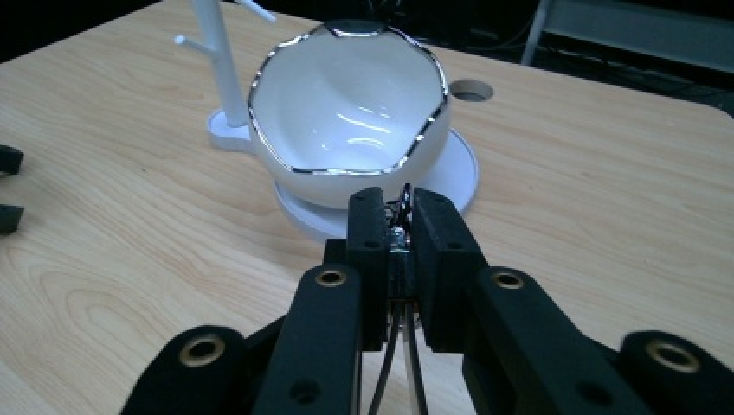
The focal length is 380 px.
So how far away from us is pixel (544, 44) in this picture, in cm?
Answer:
Looks like 182.4 centimeters.
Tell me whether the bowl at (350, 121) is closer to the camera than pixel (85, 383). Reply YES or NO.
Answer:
NO
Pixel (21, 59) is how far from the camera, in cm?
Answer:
Somewhere near 48.7 centimeters.
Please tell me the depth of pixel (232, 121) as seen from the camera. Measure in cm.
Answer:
Estimated at 35.0 centimeters.
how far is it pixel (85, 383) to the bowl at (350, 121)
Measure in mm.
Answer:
I get 241 millimeters.
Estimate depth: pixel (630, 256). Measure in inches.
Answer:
10.3 inches, roughly.
